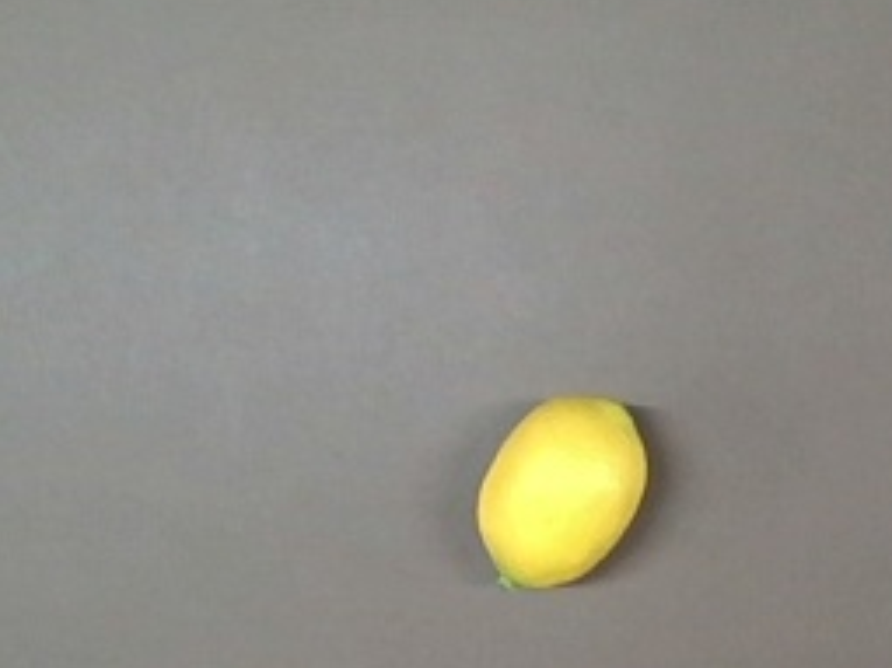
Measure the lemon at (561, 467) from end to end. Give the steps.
Real span ≈ 7.6 cm
Edge pixels: (561, 396), (561, 582)
Apparent span = 582 − 396 = 186 px
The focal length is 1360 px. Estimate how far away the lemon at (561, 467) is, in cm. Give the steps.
Distance from the camera = focal length × real span / apparent span = 1360 × 7.6 / 186 = 55.6 cm
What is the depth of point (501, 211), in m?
0.603
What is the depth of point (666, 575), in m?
0.603
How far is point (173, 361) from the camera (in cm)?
61.3
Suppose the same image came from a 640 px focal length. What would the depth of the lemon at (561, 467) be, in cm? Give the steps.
Distance from the camera = focal length × real span / apparent span = 640 × 7.6 / 186 = 26.2 cm
